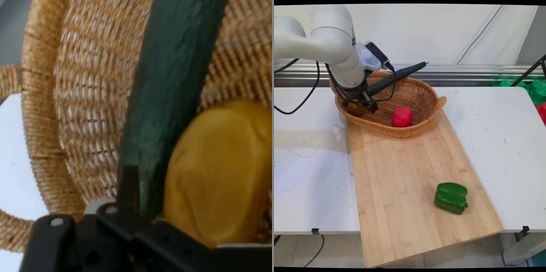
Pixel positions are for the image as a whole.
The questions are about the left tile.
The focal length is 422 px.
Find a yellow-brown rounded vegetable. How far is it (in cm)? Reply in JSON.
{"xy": [222, 168], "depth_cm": 21.0}
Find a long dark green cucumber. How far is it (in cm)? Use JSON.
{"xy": [180, 55], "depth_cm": 22.0}
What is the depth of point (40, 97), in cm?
25.6
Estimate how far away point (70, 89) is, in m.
0.273
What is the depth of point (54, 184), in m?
0.243
